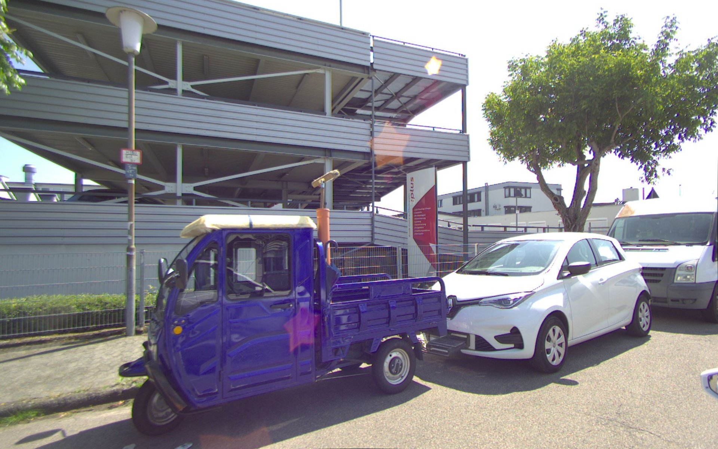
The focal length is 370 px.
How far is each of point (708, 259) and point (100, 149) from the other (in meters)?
16.5

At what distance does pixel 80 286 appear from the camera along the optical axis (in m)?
9.88

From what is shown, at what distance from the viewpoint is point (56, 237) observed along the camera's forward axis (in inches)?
381

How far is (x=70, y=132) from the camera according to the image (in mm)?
10005

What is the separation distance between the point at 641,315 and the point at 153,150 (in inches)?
557

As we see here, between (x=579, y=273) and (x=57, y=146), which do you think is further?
(x=57, y=146)

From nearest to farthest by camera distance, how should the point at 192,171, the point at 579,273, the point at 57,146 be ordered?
the point at 579,273 < the point at 57,146 < the point at 192,171

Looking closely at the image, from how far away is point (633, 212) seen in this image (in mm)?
7784

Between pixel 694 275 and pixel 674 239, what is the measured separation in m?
0.75

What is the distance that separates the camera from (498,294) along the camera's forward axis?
161 inches

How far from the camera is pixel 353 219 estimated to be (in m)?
12.9

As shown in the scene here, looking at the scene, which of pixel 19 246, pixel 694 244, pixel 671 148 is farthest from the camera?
pixel 671 148

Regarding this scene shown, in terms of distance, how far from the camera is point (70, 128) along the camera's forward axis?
9.97 m

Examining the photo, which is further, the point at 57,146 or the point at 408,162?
the point at 408,162

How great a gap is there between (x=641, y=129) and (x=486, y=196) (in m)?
60.1

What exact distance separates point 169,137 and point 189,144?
1.82 feet

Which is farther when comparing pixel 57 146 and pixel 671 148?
pixel 671 148

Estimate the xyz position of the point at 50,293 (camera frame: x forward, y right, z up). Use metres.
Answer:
(9.61, -8.12, -1.68)

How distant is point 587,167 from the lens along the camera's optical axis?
48.2 feet

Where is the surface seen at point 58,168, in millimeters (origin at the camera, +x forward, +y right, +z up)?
(14752, -12158, 2241)

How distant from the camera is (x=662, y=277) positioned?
6.37m

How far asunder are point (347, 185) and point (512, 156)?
350 inches

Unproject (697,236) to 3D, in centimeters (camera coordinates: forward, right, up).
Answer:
(678, 618, -16)
